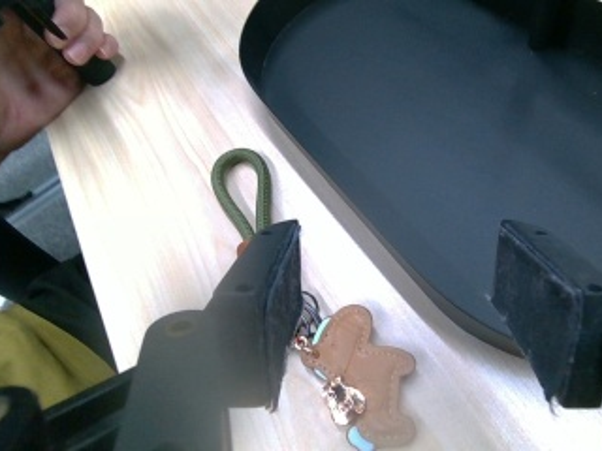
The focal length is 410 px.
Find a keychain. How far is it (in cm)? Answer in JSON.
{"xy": [362, 369], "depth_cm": 16.9}
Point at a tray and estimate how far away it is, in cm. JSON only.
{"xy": [478, 113], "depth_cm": 21.8}
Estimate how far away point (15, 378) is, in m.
0.26
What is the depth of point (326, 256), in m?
0.20
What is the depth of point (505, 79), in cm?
22.3
